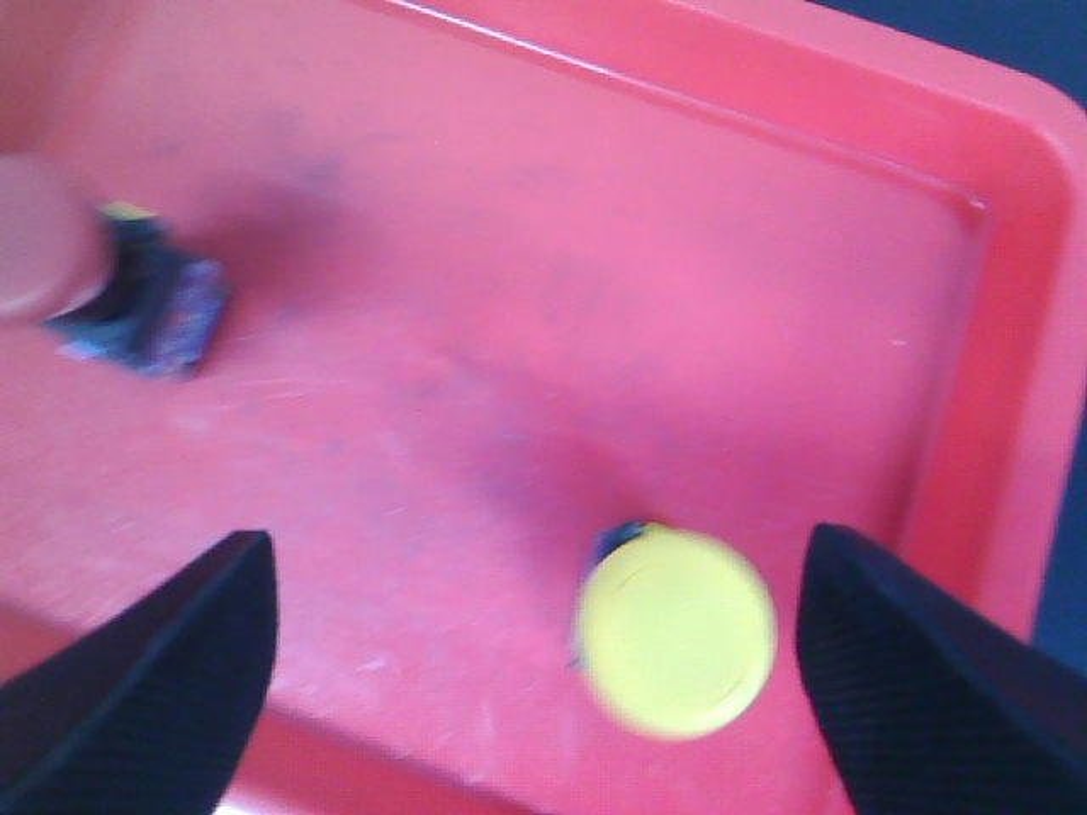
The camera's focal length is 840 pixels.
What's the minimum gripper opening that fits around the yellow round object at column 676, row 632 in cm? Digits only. 3.8
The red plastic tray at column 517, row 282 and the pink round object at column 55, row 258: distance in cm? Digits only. 12.4
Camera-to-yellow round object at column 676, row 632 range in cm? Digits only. 16.6
